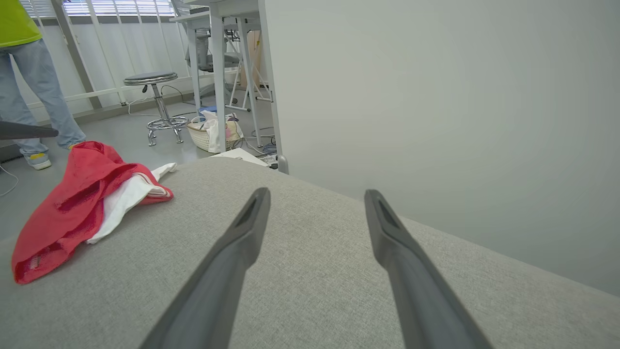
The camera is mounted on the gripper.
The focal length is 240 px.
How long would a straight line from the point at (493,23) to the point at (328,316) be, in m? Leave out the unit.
0.44
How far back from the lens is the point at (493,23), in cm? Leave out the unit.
33
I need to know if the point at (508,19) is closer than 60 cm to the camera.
yes
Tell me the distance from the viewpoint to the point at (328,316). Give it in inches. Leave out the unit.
8
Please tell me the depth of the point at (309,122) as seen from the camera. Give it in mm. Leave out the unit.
665
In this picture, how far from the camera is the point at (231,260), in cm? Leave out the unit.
7
